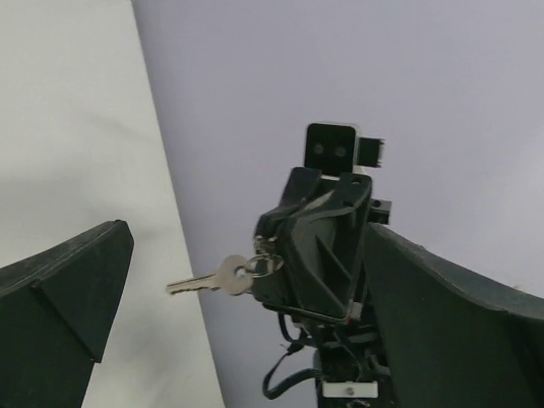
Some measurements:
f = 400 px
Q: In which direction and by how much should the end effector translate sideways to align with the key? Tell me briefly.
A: I'd say 0.7 centimeters to the left.
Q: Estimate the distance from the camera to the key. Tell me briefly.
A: 18.2 centimeters from the camera.
